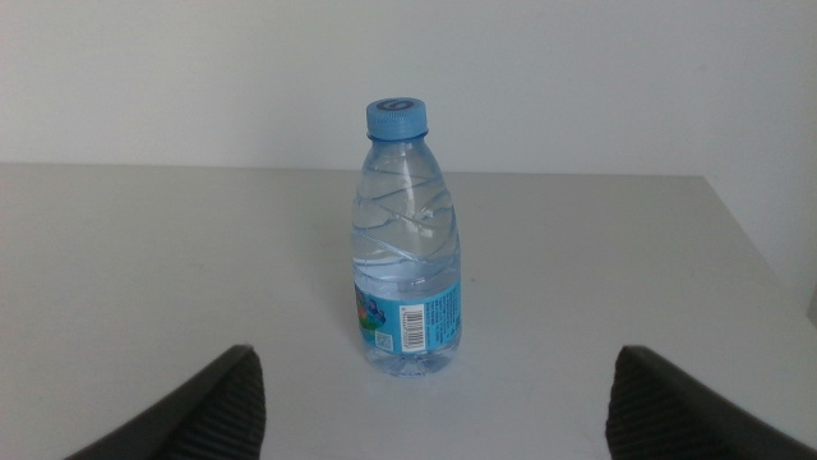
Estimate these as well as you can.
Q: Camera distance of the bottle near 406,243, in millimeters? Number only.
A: 318
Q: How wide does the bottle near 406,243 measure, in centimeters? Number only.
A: 6.1
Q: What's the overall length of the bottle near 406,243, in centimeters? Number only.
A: 16.5
